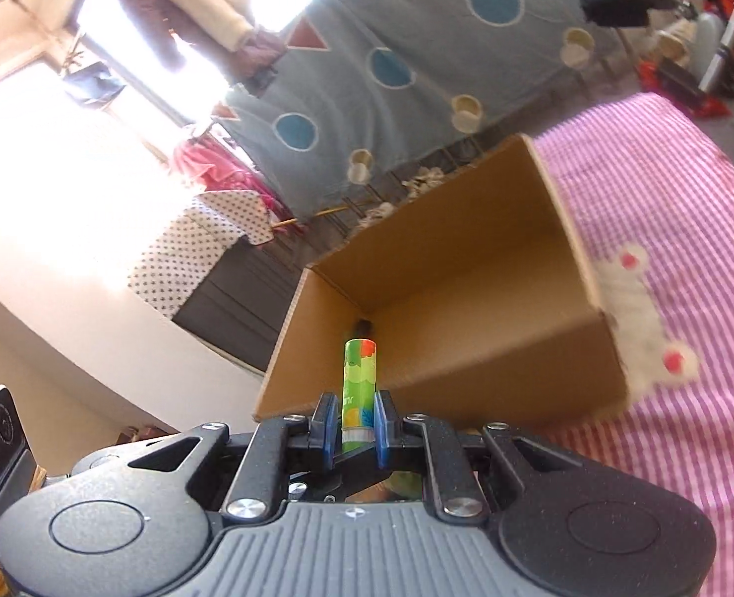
farther object (the point at (306, 197) | the point at (436, 232)) - The point at (306, 197).
depth reading for the point at (618, 292) - 252 mm.
farther item, the point at (533, 393) vs the point at (148, 304) - The point at (148, 304).
